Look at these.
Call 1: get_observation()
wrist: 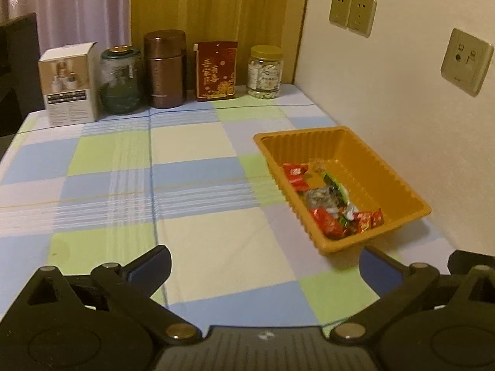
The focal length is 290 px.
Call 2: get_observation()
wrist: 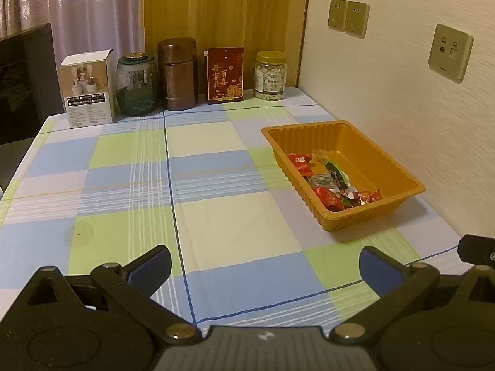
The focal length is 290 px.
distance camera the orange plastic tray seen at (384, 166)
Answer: roughly 52.3 cm
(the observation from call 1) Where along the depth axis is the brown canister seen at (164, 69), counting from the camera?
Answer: roughly 64.6 cm
